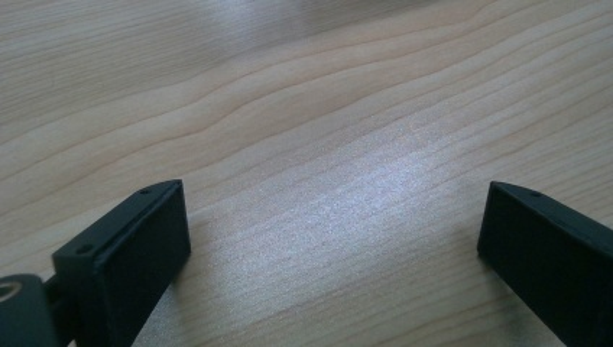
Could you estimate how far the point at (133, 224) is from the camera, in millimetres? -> 65 mm
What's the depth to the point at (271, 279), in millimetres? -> 96 mm
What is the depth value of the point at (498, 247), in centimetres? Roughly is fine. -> 8 cm
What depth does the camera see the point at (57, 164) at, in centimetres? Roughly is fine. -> 11 cm
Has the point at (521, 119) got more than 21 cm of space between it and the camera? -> No
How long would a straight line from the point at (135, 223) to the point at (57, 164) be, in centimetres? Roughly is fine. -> 7 cm
